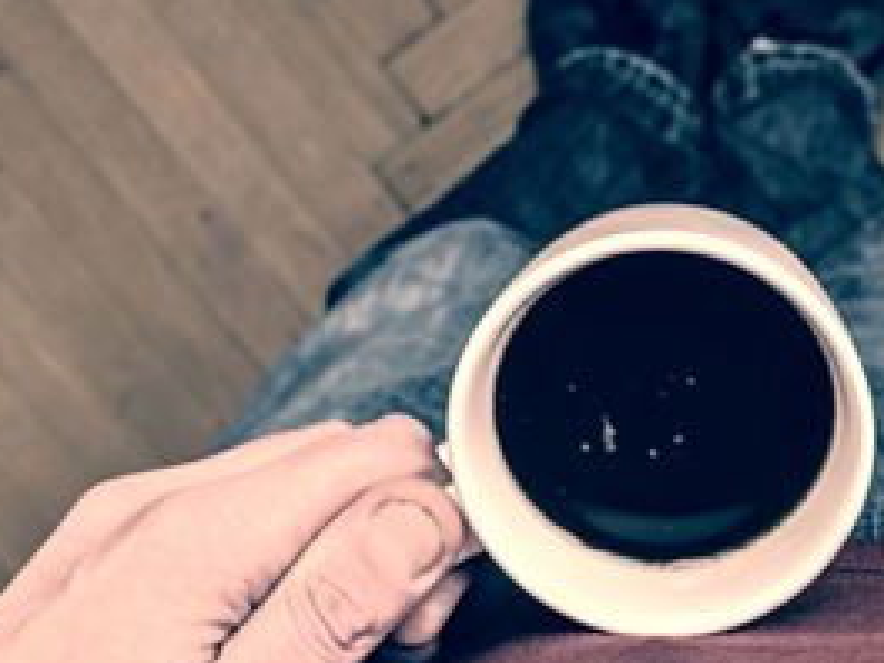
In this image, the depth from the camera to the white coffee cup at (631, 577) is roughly 44.3cm.
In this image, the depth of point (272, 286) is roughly 72.8cm.
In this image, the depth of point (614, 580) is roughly 44.1cm.
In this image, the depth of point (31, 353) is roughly 73.2cm.
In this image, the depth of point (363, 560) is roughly 44.0cm.
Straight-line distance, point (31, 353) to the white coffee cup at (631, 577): 37.0cm.
